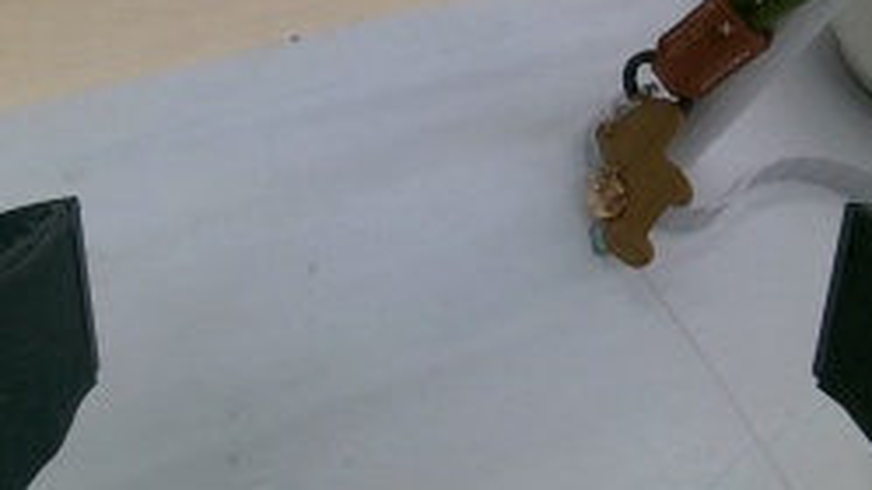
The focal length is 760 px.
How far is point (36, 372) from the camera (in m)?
0.076
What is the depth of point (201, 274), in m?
0.237
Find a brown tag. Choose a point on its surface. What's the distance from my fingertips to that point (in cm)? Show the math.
Where the fingertips would meet: at (443, 239), depth: about 11.4 cm
Brown tag: at (709, 43), depth: about 22.7 cm
Ahead = object depth - fingertip depth = 22.7 - 11.4 = 11.3 cm
Right of the fingertips: about 8.9 cm
Down from the fingertips: about -5.1 cm
Straight-line distance = sqrt(ahead^2 + right^2 + down^2) = sqrt(11.3^2 + 8.9^2 + (-5.1)^2) = 15.3 cm
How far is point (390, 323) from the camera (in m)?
0.240
